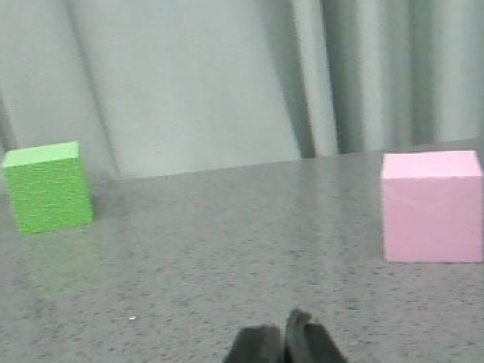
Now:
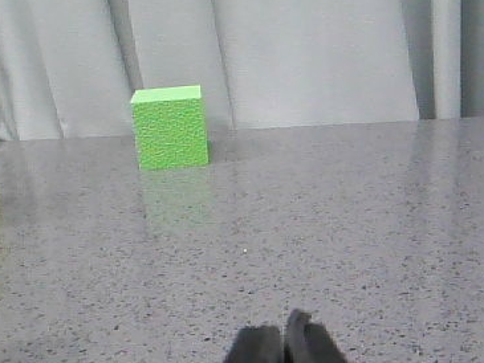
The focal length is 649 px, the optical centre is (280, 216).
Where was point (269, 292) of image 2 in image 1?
[158, 362]
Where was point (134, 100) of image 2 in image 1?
[7, 162]
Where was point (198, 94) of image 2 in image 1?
[75, 153]
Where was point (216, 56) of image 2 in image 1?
[94, 108]
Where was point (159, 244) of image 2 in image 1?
[42, 319]
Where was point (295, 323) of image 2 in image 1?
on the gripper
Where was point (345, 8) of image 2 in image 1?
[219, 57]
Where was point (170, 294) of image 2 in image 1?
out of view
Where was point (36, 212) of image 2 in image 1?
out of view
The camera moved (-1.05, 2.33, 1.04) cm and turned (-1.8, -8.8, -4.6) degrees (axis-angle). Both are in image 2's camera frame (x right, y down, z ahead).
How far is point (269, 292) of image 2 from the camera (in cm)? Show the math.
In image 1: (158, 362)
Lens distortion: small
Without the rotation = (158, 362) rotated by (1.8, 8.8, 4.6) degrees = (249, 332)
Parallax in y = 332 - 292 = 40 px
Pixels from centre = 332 - 216 = 116 px
Depth = (focal length * move down - pixels from centre * move ahead) / parallax = (649 * 2.33 - 116 * 1.04) / 40 = (1512.17 - 120.64) / 40 = 1391.53 / 40 = 34.8 cm
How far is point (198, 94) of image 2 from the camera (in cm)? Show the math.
In image 1: (75, 153)
Lens distortion: small
Without the rotation = (75, 153) rotated by (1.8, 8.8, 4.6) degrees = (186, 123)
Parallax in y = 123 - 94 = 29 px
Pixels from centre = 123 - 216 = -93 px
Depth = (focal length * move down - pixels from centre * move ahead) / parallax = (649 * 2.33 - (-93) * 1.04) / 29 = (1512.17 - (-96.72)) / 29 = 1608.89 / 29 = 55.5 cm
